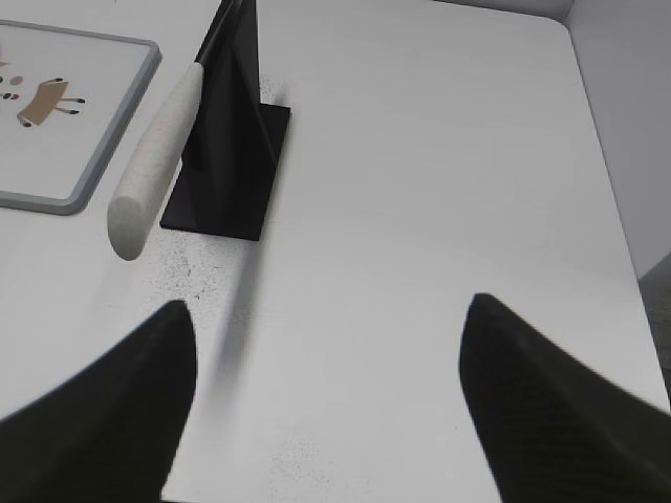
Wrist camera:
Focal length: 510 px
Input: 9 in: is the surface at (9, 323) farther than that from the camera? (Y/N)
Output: Y.
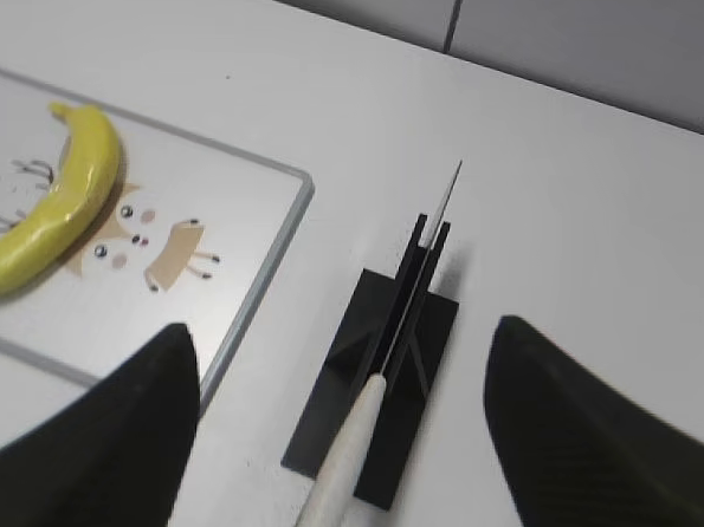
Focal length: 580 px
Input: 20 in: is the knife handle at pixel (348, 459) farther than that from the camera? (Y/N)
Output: N.
